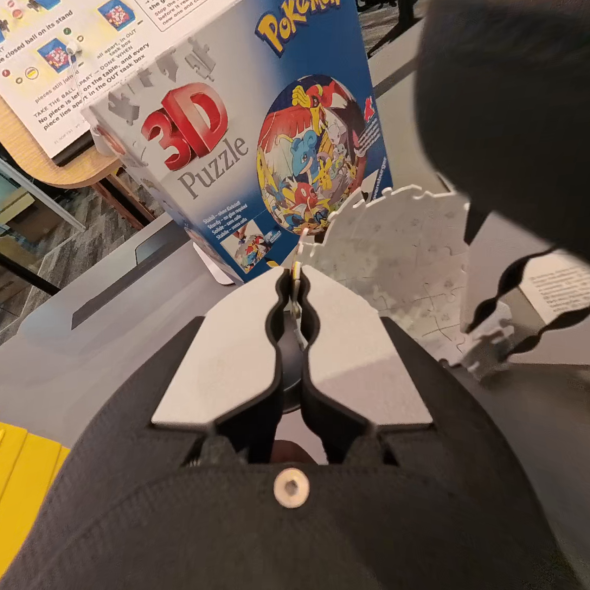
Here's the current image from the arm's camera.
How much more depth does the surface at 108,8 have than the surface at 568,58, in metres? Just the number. 0.219
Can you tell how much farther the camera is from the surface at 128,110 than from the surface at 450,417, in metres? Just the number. 0.082
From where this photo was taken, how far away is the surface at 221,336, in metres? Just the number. 0.086
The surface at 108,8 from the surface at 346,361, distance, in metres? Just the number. 0.367
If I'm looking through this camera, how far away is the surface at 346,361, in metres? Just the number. 0.078
